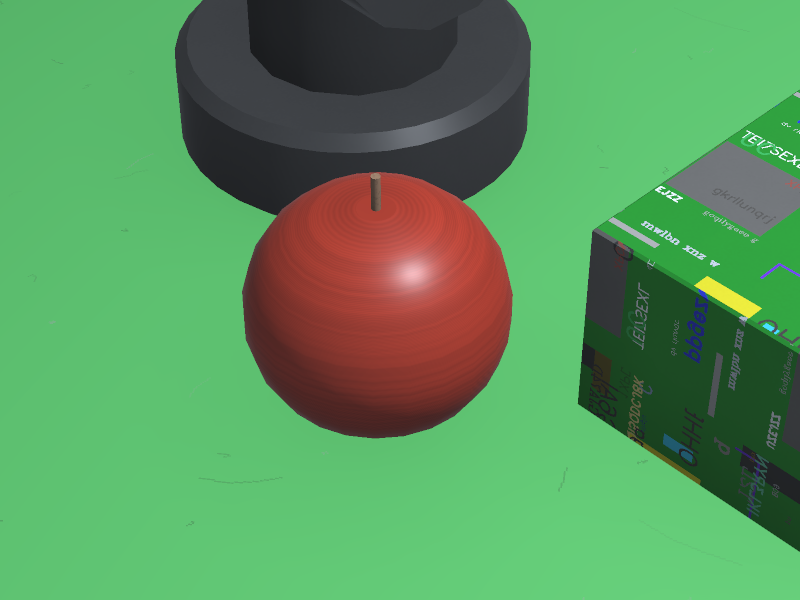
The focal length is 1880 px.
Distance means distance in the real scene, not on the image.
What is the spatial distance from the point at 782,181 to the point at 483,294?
0.084 m

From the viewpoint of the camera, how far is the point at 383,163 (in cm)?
54.9

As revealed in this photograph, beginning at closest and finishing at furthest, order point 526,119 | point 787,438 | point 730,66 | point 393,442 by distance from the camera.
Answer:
point 787,438, point 393,442, point 526,119, point 730,66

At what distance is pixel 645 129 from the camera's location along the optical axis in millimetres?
605

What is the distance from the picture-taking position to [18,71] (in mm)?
630

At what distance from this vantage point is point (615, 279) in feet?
1.549

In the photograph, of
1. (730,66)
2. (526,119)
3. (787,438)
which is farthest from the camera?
(730,66)

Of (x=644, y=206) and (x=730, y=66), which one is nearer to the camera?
(x=644, y=206)

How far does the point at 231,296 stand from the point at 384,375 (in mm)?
96

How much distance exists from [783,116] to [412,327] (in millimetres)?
123

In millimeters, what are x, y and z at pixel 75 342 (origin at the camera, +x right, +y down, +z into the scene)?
(-92, 12, 530)

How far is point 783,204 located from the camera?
47.6 cm

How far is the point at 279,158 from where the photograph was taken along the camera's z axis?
55.1cm

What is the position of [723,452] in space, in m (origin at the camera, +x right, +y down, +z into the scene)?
(0.082, 0.039, 0.474)

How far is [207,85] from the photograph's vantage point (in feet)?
1.849

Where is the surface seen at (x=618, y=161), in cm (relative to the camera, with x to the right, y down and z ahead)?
(6.9, -4.4, 59.2)

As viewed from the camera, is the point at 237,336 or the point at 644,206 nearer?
the point at 644,206

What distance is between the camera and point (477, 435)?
50.2 cm

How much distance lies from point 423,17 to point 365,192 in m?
0.076

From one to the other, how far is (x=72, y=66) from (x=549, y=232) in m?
0.179

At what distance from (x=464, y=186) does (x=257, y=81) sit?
2.76 inches

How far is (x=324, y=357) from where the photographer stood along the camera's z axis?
46.3 centimetres

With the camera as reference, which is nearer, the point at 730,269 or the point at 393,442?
the point at 730,269
